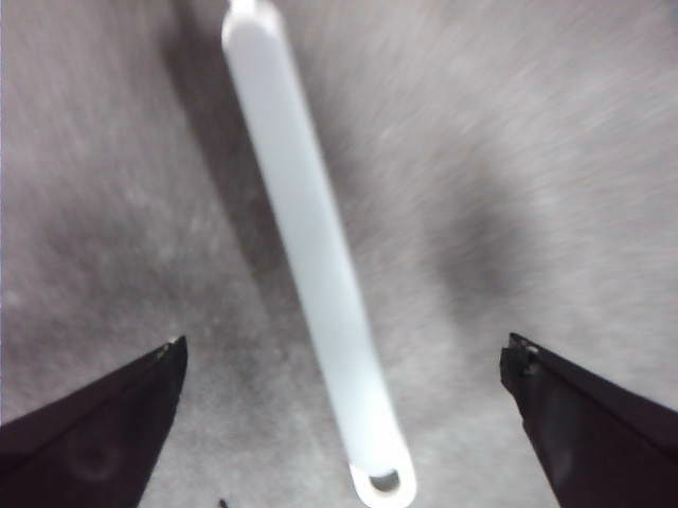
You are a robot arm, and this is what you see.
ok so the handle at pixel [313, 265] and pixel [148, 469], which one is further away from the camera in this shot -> handle at pixel [313, 265]
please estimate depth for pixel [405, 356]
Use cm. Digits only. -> 16.7
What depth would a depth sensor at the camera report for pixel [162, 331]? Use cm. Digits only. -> 16.1
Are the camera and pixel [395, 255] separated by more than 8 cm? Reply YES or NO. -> YES
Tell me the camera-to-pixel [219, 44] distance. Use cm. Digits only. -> 17.3
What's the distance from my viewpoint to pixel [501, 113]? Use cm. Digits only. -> 18.0
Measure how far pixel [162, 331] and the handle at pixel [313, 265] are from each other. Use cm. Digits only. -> 5.5
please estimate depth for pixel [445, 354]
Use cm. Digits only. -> 16.9
